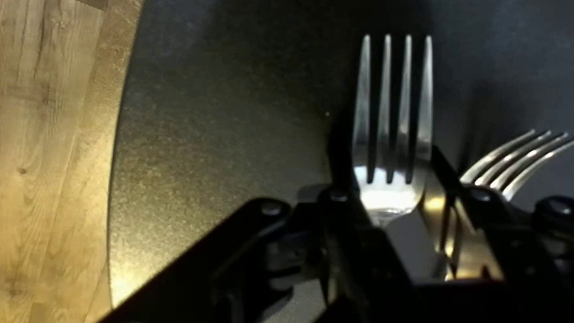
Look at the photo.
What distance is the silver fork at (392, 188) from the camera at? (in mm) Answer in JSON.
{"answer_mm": 157}
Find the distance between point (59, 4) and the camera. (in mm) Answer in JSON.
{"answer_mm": 883}
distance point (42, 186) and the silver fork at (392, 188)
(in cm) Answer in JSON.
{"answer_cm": 116.4}
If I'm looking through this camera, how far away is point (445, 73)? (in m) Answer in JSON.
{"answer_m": 0.152}
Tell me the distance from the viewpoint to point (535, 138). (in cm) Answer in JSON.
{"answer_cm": 16.8}
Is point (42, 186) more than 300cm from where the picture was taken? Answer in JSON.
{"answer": false}
